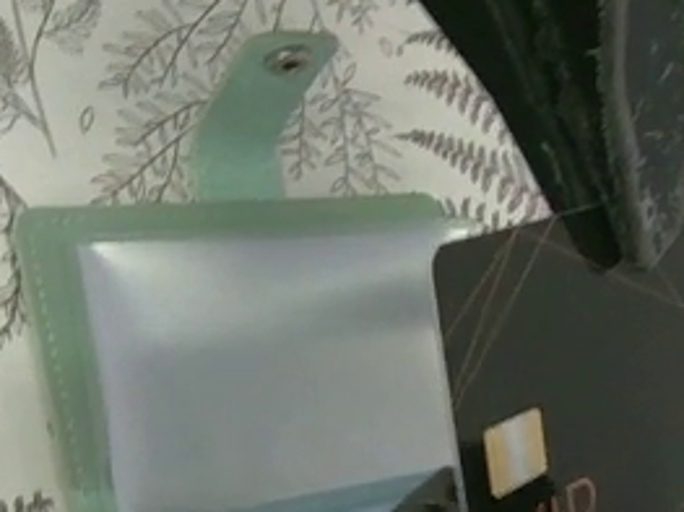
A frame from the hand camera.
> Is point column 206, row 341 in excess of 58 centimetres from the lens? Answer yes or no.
No.
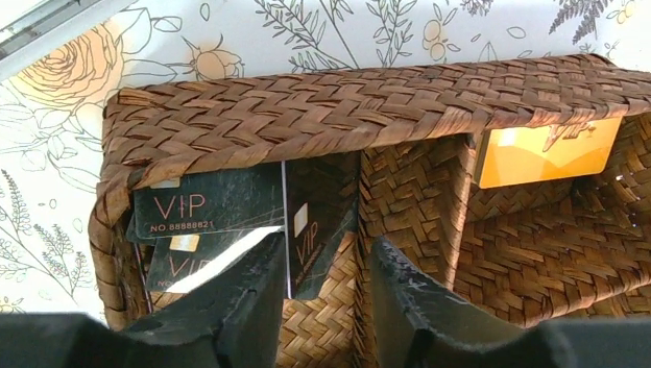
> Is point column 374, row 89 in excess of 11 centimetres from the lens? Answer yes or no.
Yes.
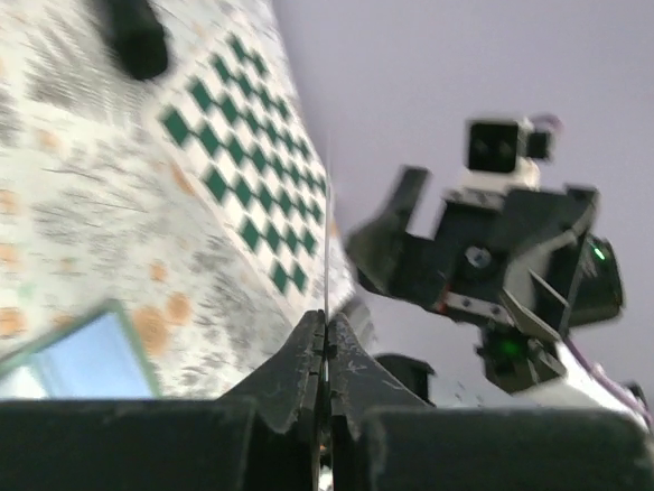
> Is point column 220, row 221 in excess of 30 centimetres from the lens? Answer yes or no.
Yes.
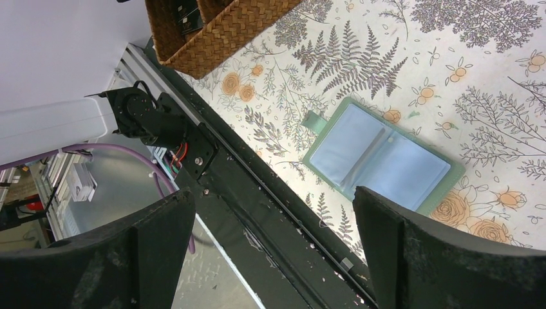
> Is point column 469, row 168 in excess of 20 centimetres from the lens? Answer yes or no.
Yes.
